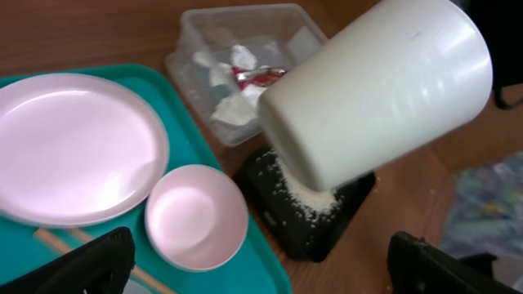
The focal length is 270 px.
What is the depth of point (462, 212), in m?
0.891
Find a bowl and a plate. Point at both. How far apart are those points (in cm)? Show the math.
Bowl: at (197, 215), depth ≈ 32.7 cm
Plate: at (84, 145), depth ≈ 31.1 cm
Gap in the image plane ≈ 15.5 cm
Depth gap = 32.7 − 31.1 = 1.6 cm
Distance = √(gap in the image plane² + depth gap²) = √(15.5² + 1.6²) = 15.6 cm
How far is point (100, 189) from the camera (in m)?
0.297
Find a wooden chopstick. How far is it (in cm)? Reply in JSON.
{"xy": [44, 235], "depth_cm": 25.4}
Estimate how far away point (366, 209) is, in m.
0.543
